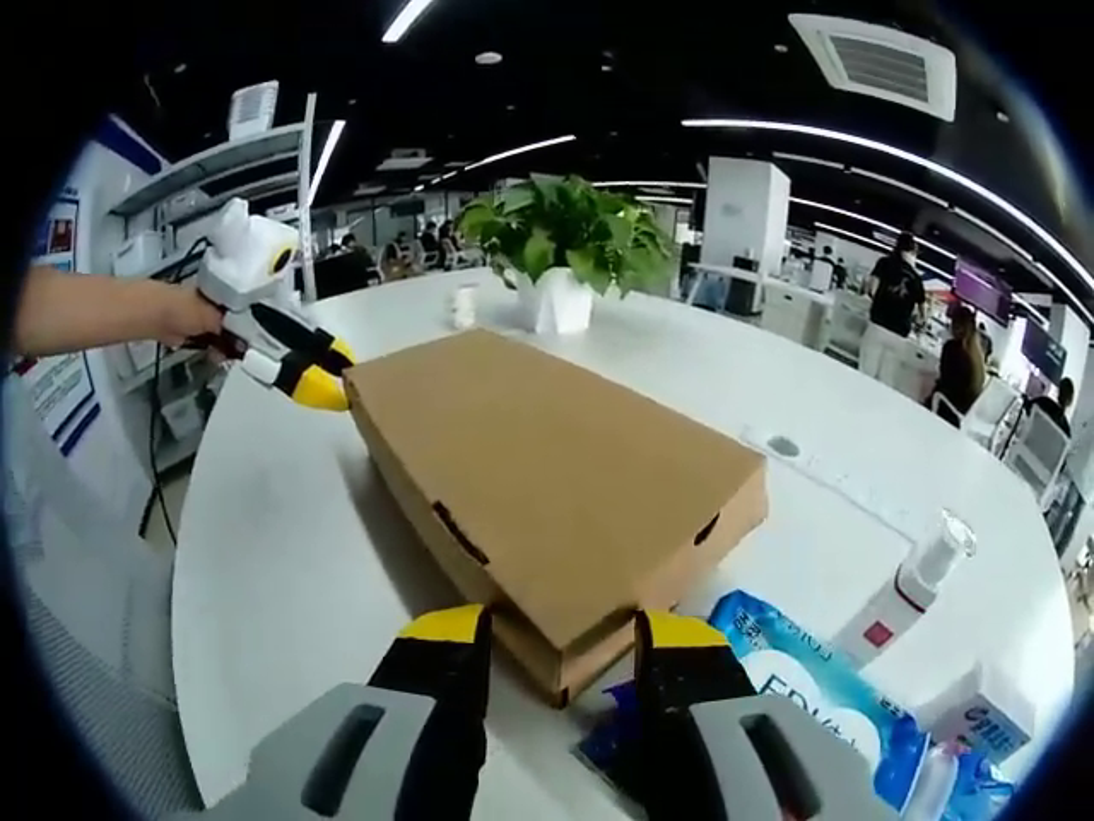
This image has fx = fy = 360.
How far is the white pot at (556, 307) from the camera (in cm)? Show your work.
Real span: about 13.4 cm
Opposite edges: (520, 300), (592, 300)
Span in pixels = 592 - 520 = 72 px
Depth = focal length * real span / span in pixels = 360 * 13.4 / 72 = 67.0 cm
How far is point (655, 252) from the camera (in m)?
0.538
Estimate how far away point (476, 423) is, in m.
0.189
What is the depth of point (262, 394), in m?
0.438
